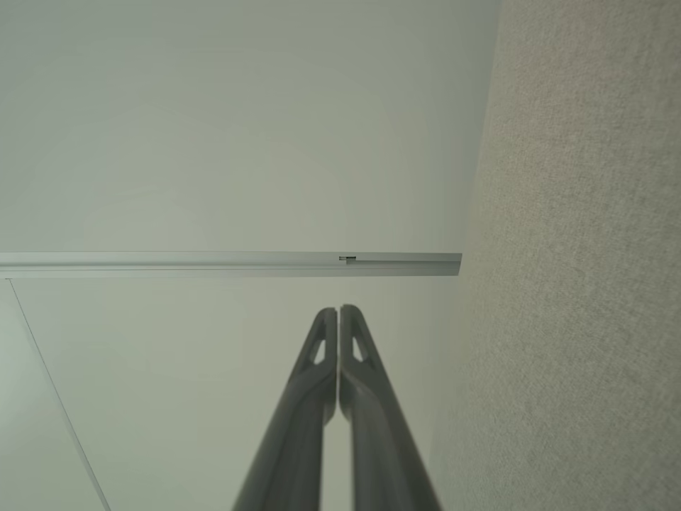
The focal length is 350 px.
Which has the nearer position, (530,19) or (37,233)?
(530,19)

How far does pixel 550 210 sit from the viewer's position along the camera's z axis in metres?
0.234

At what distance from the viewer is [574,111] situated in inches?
8.56

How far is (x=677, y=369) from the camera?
0.444 feet

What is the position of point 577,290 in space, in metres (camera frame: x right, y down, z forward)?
(0.135, 0.020, 0.200)

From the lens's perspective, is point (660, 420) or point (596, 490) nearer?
point (660, 420)

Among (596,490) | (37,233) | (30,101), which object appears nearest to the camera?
(596,490)

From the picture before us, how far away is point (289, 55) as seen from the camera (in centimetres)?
51.0

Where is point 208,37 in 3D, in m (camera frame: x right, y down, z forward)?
(-0.182, -0.299, 0.497)

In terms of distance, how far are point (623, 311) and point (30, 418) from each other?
1065 mm

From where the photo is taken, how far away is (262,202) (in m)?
0.572

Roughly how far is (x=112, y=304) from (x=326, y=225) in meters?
0.436

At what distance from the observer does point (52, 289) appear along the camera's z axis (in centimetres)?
63.8

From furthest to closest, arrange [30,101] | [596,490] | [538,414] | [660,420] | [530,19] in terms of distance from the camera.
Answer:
1. [30,101]
2. [530,19]
3. [538,414]
4. [596,490]
5. [660,420]

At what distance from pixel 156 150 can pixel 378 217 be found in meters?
0.364

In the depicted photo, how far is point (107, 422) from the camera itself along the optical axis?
752 mm

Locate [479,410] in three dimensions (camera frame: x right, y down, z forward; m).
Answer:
(0.130, 0.144, 0.317)

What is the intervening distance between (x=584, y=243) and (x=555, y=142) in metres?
0.077

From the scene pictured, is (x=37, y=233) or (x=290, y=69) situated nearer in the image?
(x=290, y=69)

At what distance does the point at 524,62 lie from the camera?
0.948 ft

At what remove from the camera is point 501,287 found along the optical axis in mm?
296

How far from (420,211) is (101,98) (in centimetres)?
51.3

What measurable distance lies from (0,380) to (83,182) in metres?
0.511
